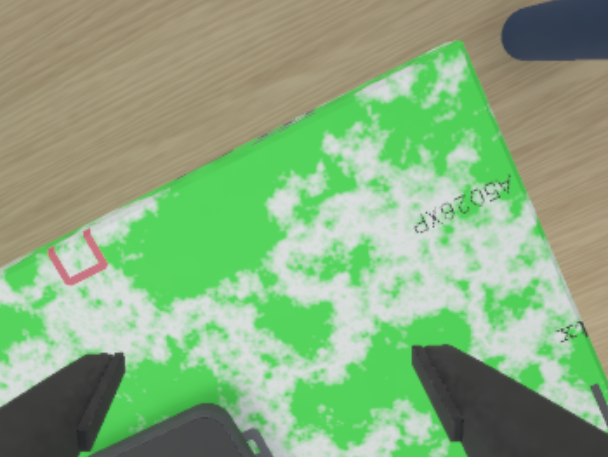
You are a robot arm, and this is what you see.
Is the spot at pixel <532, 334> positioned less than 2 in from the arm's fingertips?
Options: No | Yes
No
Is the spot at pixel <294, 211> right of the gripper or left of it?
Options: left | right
right
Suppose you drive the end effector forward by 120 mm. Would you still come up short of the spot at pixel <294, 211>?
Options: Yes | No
No
